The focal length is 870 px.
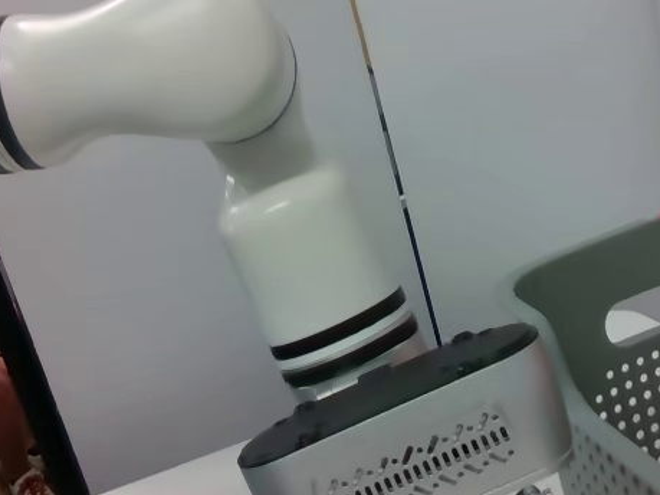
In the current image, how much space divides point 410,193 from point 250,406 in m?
0.267

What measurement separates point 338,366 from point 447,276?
1.788ft

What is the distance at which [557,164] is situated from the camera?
854 millimetres

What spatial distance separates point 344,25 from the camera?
32.16 inches

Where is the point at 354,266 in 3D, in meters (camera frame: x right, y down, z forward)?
(0.010, 0.008, 0.362)

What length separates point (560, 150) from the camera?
33.44 inches

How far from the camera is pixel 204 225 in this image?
0.832 m

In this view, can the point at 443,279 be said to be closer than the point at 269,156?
No

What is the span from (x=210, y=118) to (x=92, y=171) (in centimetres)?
49.9

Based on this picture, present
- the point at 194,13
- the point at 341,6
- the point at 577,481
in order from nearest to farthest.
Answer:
1. the point at 194,13
2. the point at 577,481
3. the point at 341,6

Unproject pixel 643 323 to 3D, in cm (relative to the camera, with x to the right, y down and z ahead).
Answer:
(28.8, 6.9, 79.3)

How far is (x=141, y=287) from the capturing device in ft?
2.762

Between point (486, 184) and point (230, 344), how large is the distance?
29.9 cm

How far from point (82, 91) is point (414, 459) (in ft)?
0.608

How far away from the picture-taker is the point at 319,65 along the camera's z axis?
2.704ft

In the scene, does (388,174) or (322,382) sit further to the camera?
(388,174)

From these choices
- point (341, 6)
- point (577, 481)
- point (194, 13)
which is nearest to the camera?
point (194, 13)

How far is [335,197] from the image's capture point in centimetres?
36.2

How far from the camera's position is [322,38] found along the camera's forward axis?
0.818 m

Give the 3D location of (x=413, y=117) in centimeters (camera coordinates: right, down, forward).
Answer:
(8.1, -12.7, 84.3)

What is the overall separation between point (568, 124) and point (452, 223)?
0.490ft

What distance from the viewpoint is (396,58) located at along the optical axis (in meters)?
0.827

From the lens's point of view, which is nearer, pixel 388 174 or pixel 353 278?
pixel 353 278
